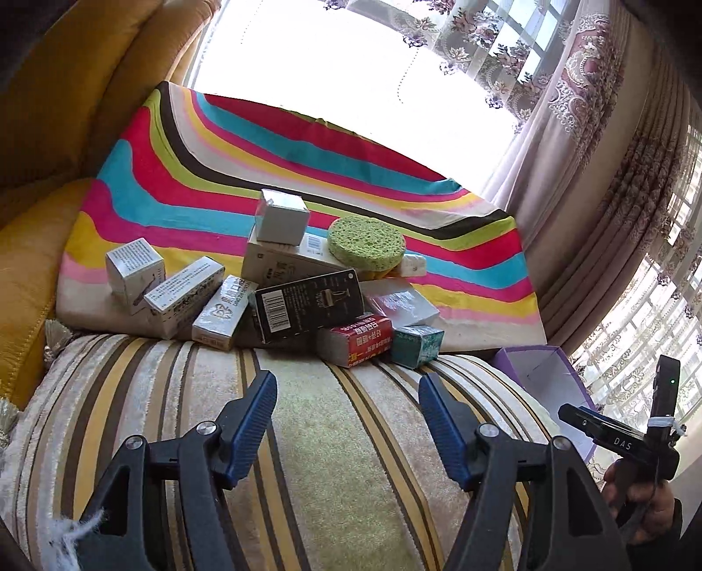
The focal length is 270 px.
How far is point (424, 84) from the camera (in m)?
0.577
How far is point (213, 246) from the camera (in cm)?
27.5
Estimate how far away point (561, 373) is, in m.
0.472
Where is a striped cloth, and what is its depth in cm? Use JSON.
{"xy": [181, 181], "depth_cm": 34.1}
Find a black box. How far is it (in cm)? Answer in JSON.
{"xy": [330, 300], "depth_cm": 20.8}
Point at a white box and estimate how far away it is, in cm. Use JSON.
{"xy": [281, 215], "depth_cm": 22.0}
